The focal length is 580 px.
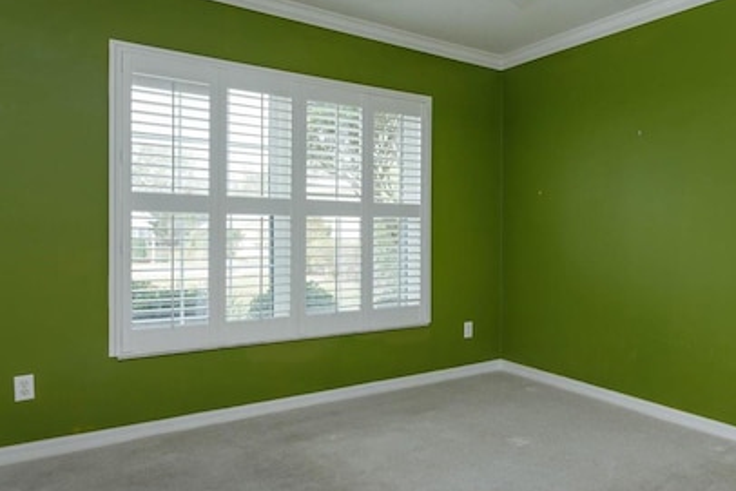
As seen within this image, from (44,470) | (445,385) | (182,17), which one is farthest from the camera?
(445,385)

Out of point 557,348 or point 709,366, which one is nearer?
point 709,366

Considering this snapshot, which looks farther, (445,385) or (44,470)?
(445,385)

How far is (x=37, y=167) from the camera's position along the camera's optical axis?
10.6 ft

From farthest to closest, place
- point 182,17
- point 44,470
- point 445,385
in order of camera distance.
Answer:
point 445,385
point 182,17
point 44,470

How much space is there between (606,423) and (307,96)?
110 inches

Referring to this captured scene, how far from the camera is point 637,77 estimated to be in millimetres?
3622

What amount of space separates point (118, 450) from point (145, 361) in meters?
0.49

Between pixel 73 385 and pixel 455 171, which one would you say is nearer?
pixel 73 385

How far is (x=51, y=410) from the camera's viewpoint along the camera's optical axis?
10.6 ft

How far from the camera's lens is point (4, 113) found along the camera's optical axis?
10.5ft

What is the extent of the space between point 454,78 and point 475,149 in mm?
563

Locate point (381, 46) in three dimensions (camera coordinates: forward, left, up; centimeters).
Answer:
(423, -12, 139)

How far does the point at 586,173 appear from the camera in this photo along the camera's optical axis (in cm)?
401

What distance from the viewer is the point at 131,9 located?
3.47m

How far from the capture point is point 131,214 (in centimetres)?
339

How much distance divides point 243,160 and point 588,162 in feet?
7.55

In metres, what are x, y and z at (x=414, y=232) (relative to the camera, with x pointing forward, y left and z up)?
(4.35, -0.36, 0.09)

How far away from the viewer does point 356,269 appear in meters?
4.10

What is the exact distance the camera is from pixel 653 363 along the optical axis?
347cm

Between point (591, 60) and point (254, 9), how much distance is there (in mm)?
2228

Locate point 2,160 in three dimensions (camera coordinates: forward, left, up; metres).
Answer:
(3.18, 1.76, 0.40)

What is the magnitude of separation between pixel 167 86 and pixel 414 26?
1673 millimetres
